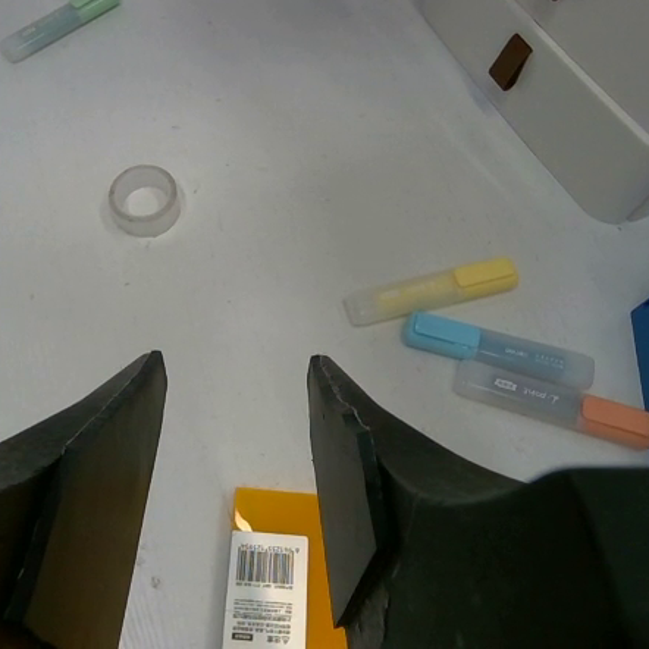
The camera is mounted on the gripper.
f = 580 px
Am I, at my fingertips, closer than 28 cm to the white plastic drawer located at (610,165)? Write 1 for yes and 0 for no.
0
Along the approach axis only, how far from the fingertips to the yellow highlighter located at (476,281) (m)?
0.172 m
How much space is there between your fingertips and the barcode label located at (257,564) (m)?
0.199 m
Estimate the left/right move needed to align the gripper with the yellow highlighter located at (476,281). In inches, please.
5.8 in right
